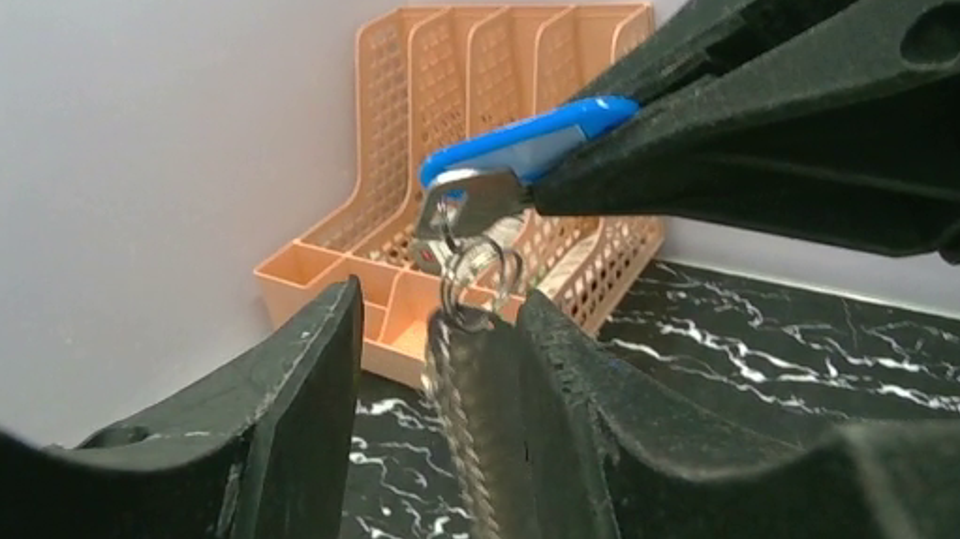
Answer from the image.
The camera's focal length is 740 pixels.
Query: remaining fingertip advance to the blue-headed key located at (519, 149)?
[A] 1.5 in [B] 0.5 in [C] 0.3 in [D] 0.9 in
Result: D
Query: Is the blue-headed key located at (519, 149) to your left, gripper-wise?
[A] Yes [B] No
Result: B
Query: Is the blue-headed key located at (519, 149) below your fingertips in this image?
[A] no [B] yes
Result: A
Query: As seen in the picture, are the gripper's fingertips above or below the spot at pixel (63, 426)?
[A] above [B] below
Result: A
